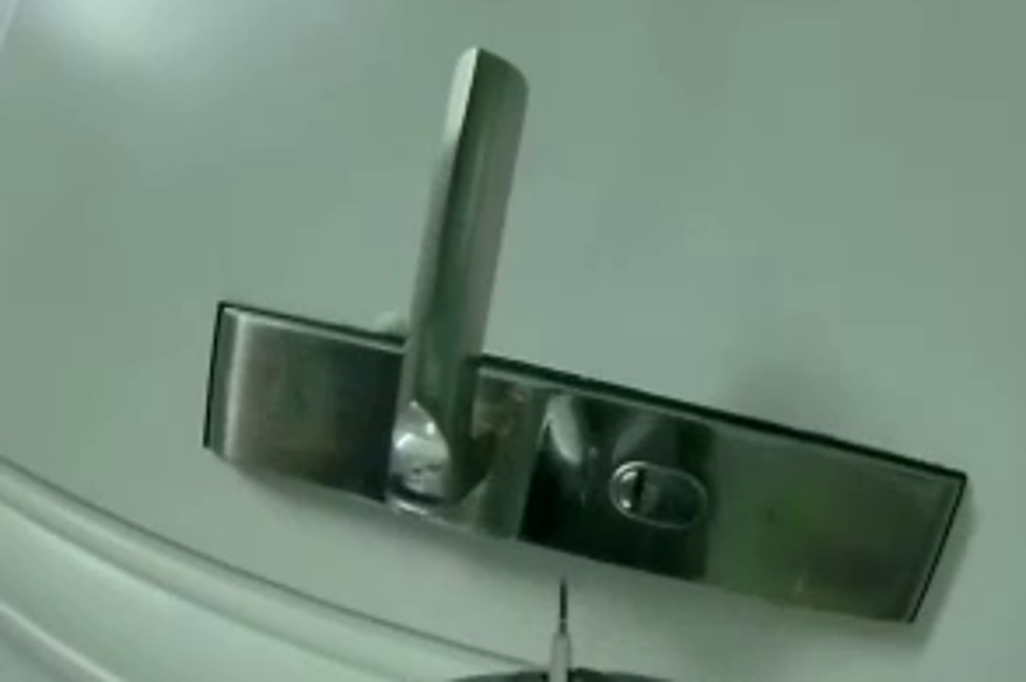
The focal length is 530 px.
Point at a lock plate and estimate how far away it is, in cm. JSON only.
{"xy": [842, 526], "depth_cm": 18.7}
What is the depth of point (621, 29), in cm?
18.1
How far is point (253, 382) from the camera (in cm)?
20.5
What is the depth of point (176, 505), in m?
0.23
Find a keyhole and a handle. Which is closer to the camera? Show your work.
Keyhole: pixel (656, 491), depth ≈ 19.2 cm
Handle: pixel (463, 246), depth ≈ 13.3 cm
Depths: 13.3 < 19.2
Closer: handle
